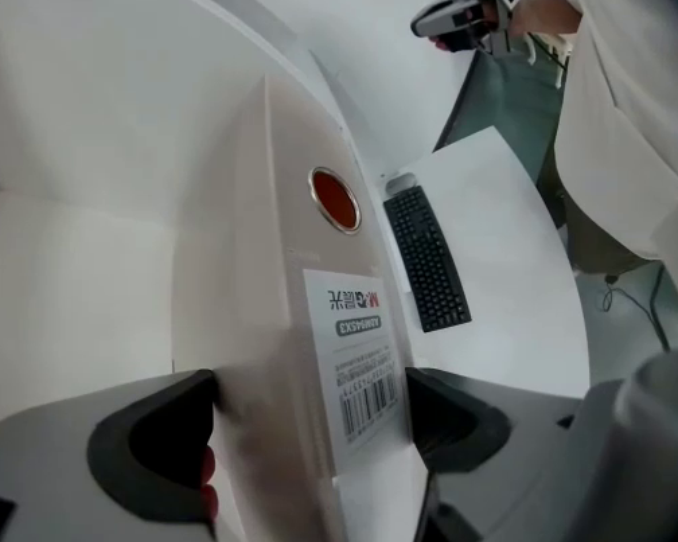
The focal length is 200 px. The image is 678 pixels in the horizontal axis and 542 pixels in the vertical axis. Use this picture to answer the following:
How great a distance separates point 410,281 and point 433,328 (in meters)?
0.153

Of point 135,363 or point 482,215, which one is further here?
point 482,215

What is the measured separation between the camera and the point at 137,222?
165 mm

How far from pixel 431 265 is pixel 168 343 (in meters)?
0.630

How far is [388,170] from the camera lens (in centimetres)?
67.4

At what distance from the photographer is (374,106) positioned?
1.451ft

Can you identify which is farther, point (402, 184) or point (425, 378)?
point (402, 184)

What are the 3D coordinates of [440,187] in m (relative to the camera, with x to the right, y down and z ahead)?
(0.330, -0.264, 0.604)

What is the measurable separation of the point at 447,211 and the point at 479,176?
0.158 meters

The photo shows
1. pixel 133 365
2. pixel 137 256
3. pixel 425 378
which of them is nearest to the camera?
pixel 425 378

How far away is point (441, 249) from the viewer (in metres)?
0.580

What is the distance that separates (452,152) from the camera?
593mm

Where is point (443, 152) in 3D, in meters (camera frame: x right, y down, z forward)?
(0.362, -0.397, 0.608)

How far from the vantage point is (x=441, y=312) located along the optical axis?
0.555 meters

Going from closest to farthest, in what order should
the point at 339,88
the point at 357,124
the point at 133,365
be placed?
the point at 133,365
the point at 339,88
the point at 357,124

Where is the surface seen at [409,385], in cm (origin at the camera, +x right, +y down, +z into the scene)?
(3.1, 4.8, 7.8)

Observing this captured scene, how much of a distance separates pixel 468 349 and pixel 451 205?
42.1 centimetres

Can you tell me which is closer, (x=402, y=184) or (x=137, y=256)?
(x=137, y=256)

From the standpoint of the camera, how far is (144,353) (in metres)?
0.145

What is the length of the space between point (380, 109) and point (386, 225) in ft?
1.148

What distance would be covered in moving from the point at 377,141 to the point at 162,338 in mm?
671

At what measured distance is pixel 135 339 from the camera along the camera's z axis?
0.462 ft

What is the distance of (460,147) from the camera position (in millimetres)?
580
